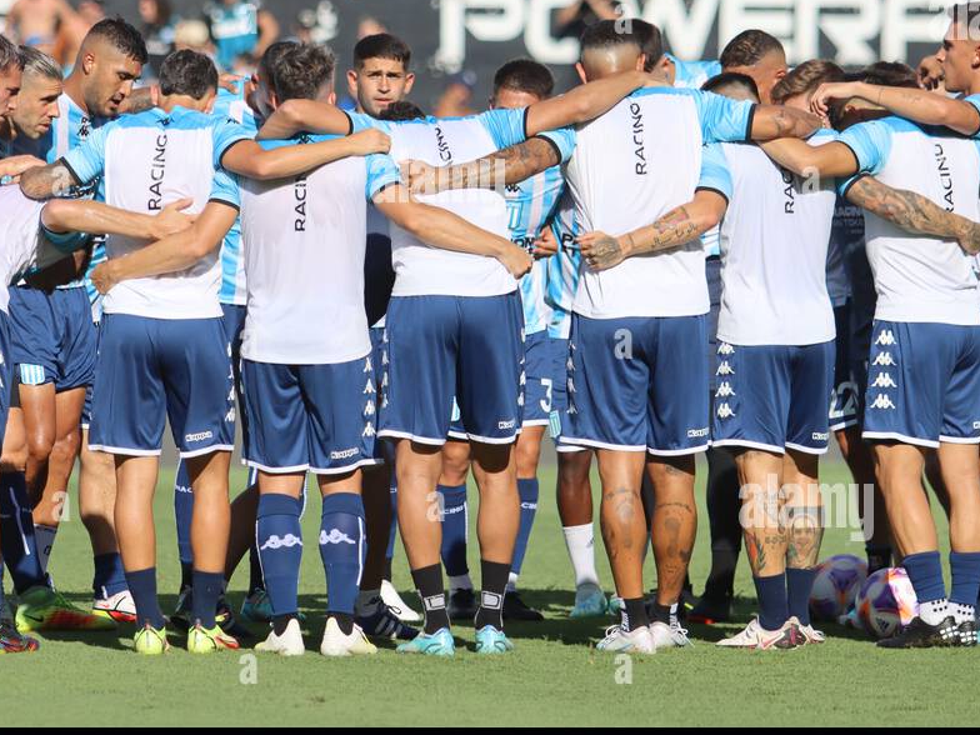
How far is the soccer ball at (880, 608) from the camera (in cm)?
955.5
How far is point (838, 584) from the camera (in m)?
10.070
